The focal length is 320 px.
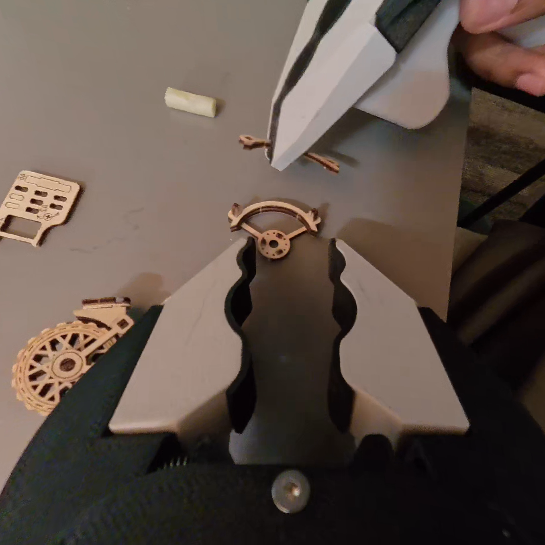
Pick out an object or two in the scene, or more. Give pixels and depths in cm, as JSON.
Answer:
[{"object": "cream stubby cylinder", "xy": [190, 101], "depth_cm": 17.4}, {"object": "thin wooden strip", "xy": [323, 162], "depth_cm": 16.2}, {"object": "plain grey counter", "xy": [37, 73], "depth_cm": 18.5}]

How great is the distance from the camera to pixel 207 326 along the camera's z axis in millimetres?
88

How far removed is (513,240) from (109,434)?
0.244 meters

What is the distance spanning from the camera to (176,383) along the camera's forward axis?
0.073m

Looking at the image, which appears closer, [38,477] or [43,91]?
[38,477]

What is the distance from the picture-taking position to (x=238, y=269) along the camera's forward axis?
0.111 metres

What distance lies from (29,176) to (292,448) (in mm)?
176

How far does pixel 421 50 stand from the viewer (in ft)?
0.377

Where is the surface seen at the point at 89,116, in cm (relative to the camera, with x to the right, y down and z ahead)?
(-9.5, -8.2, 17.9)

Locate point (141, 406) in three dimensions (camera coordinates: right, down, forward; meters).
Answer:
(-0.026, 0.028, 0.069)

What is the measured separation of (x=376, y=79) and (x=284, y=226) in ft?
0.253

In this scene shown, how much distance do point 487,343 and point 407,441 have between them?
0.412ft

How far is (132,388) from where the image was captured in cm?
7.3

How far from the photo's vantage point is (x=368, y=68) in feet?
0.350

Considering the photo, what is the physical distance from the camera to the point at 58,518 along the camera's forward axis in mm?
53

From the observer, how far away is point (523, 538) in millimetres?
43
